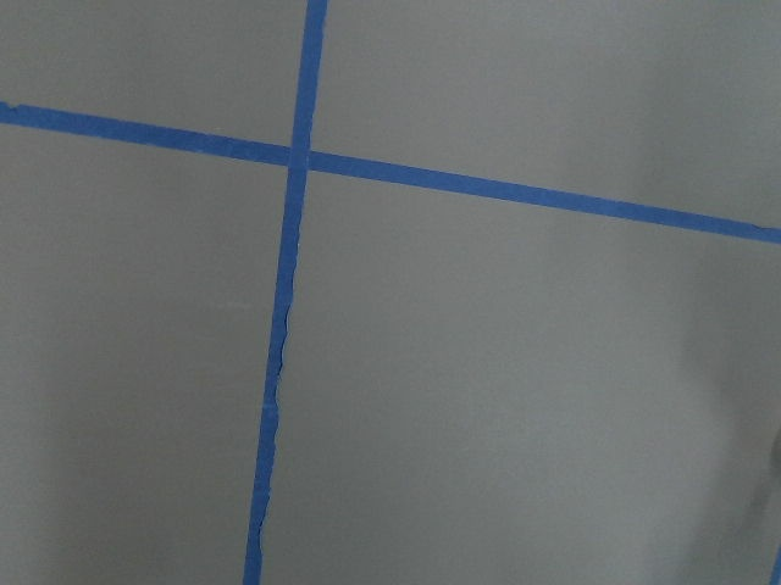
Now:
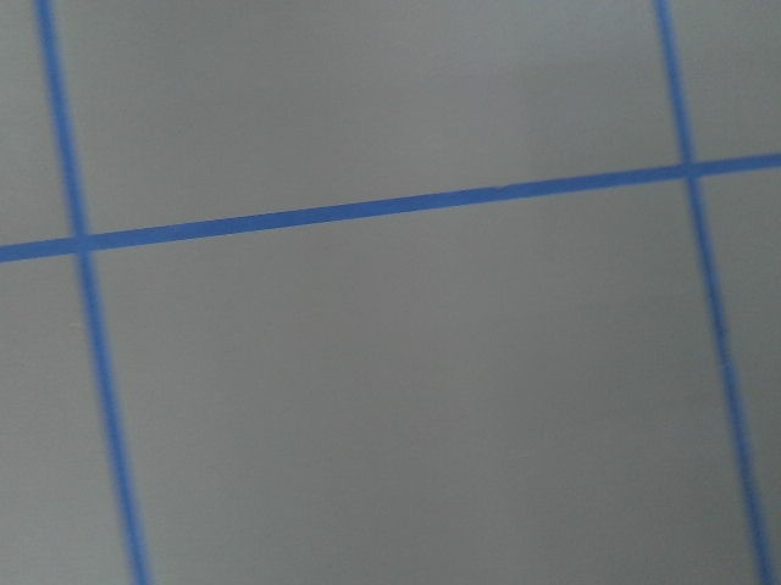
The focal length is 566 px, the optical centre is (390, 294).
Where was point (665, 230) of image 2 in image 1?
[240, 226]
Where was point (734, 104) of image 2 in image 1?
[382, 92]
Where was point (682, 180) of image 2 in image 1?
[284, 169]
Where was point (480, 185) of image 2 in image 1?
out of view
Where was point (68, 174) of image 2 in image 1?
out of view
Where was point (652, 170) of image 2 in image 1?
[244, 142]
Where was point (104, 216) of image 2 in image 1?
out of view
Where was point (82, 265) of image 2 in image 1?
out of view
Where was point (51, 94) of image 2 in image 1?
out of view
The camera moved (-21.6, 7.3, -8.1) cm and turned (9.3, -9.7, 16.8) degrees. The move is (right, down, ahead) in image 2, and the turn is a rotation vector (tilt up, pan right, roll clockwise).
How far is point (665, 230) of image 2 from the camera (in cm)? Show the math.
Match in image 1: (240, 226)
Lens distortion: small
Without the rotation = (240, 226) rotated by (-9.3, 9.7, -16.8) degrees = (339, 349)
Shift in x = 339 - 665 = -326 px
Pixels from centre = 339 - 390 = -51 px
Depth = (focal length * move right - pixels from centre * move ahead) / shift = (566 * (-21.6) - (-51) * (-8.1)) / (-326) = (-12225.6 - 413.1) / (-326) = -12638.7 / (-326) = 38.8 cm
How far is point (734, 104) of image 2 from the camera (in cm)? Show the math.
Match in image 1: (382, 92)
Lens distortion: small
Without the rotation = (382, 92) rotated by (-9.3, 9.7, -16.8) degrees = (433, 186)
Shift in x = 433 - 734 = -301 px
Pixels from centre = 433 - 390 = 43 px
Depth = (focal length * move right - pixels from centre * move ahead) / shift = (566 * (-21.6) - 43 * (-8.1)) / (-301) = (-12225.6 - (-348.3)) / (-301) = -11877.3 / (-301) = 39.5 cm
